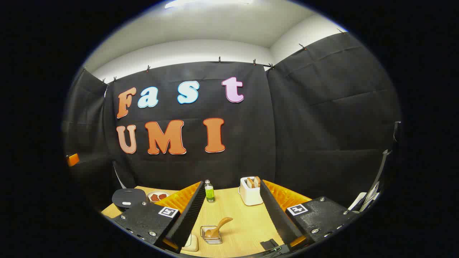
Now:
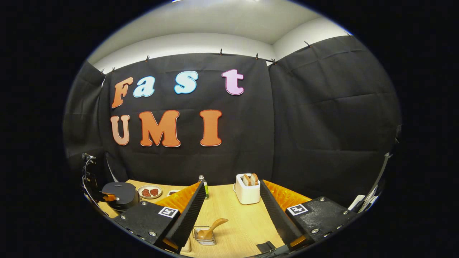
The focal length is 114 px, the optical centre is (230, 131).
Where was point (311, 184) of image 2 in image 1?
[313, 185]
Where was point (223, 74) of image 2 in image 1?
[223, 83]
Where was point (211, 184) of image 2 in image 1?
[217, 187]
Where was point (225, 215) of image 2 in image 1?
[230, 216]
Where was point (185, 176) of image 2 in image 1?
[191, 181]
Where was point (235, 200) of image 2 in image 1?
[240, 202]
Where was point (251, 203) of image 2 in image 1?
[255, 204]
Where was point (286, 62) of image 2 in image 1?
[283, 66]
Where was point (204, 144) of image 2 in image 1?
[208, 151]
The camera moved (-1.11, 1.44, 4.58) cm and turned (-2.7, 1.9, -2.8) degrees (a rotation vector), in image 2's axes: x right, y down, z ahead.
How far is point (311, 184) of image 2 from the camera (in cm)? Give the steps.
Match in image 1: (313, 185)
Lens distortion: too large to triangulate
Depth by eye ≈ 57.1 cm
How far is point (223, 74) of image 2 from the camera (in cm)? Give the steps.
Match in image 1: (223, 83)
Lens distortion: too large to triangulate
Depth by eye ≈ 82.2 cm
